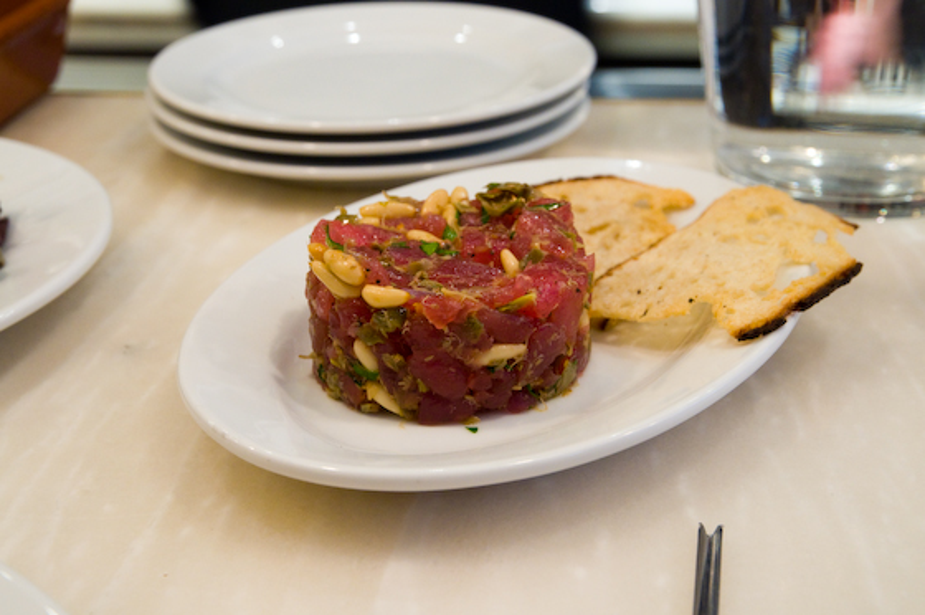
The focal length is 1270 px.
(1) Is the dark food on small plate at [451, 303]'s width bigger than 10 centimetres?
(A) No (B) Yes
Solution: A
